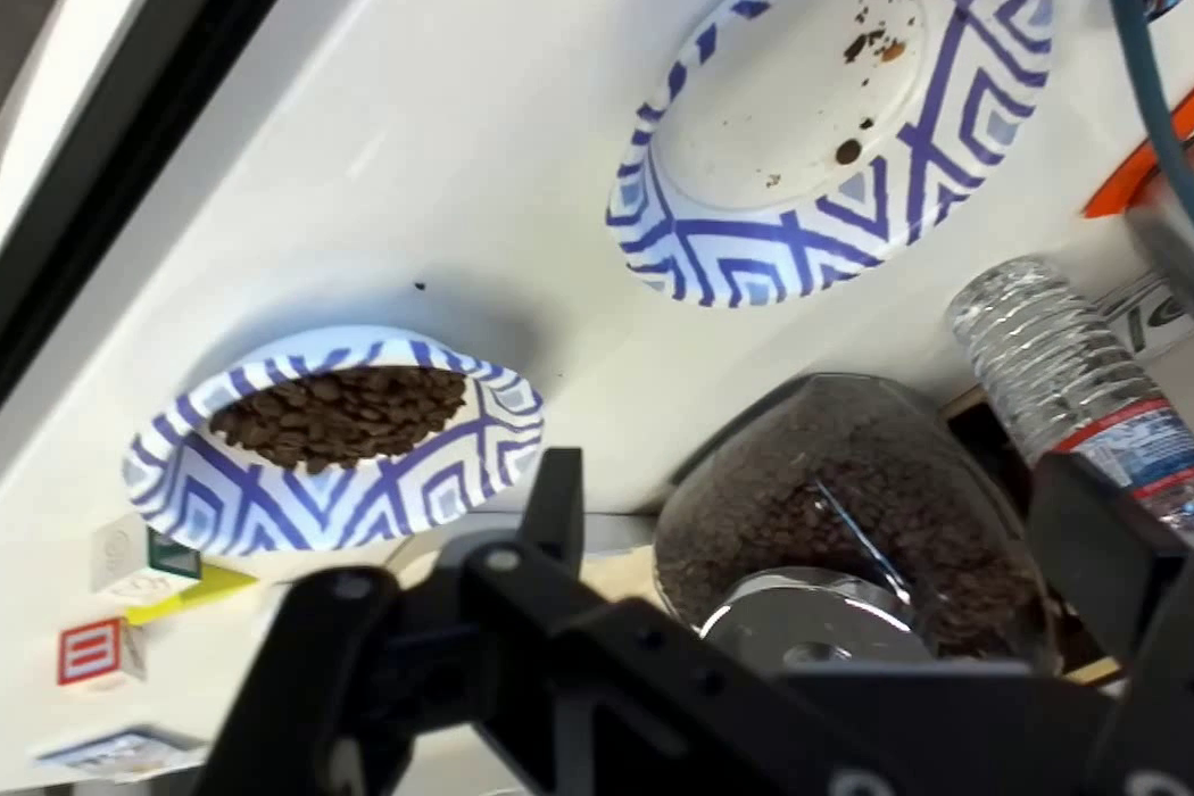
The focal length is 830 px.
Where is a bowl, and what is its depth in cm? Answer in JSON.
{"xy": [235, 504], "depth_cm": 34.9}
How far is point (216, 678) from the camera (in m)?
0.553
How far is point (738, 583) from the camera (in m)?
0.412
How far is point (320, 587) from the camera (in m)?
0.106
